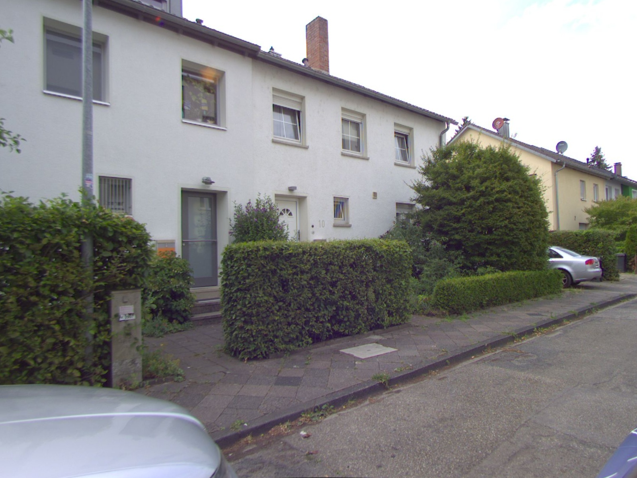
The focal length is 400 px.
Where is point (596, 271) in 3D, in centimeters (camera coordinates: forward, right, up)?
(1262, 899, -99)

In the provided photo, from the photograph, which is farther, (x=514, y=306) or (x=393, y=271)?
(x=514, y=306)

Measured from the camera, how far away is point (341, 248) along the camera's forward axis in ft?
20.2

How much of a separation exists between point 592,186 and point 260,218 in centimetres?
2543

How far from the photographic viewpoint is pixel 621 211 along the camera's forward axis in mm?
21529

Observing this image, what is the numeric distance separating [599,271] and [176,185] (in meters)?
13.0

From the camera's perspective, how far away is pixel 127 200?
809cm

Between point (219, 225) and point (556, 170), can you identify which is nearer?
point (219, 225)

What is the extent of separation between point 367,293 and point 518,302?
15.9 feet

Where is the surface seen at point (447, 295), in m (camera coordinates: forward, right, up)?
(8.14, 2.67, -1.13)

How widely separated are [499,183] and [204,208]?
291 inches

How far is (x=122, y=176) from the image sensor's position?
7978 millimetres

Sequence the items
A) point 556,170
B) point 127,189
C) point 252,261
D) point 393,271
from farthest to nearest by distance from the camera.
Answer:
point 556,170 > point 127,189 > point 393,271 > point 252,261

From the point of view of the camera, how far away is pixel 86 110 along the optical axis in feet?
13.5

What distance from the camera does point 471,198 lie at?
33.1 ft

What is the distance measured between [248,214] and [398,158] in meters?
6.61

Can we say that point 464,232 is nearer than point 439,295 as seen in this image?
No

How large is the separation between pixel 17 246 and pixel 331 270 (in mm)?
3806

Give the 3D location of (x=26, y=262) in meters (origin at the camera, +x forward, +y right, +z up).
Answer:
(4.11, -2.99, -0.23)

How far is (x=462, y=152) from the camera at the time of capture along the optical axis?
11.0 m

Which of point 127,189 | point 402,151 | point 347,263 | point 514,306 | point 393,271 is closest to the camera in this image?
point 347,263

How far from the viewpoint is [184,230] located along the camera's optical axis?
892 centimetres

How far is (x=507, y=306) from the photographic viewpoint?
8864mm
